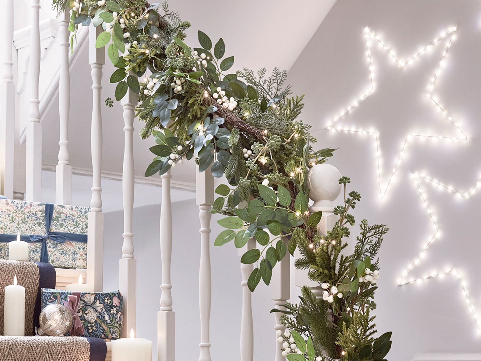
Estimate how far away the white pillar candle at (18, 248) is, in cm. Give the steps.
Endpoints: (18, 233), (18, 260)
Physical size ≈ 6.7 cm
Size in pixels = 260 - 233 = 27 px
Focal length ≈ 740 px
Distance = focal length * physical size / size in pixels = 740 * 6.7 / 27 = 183.6 cm
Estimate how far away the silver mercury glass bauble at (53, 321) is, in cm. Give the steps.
Endpoints: (38, 319), (72, 319)
Physical size ≈ 7.6 cm
Size in pixels = 72 - 38 = 34 px
Distance = focal length * physical size / size in pixels = 740 * 7.6 / 34 = 165.4 cm
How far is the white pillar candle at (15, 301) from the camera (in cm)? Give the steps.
Endpoints: (15, 274), (14, 335)
Physical size ≈ 13.5 cm
Size in pixels = sqrt((15 - 14)^2 + (335 - 274)^2) = 61 px
Distance = focal length * physical size / size in pixels = 740 * 13.5 / 61 = 163.8 cm
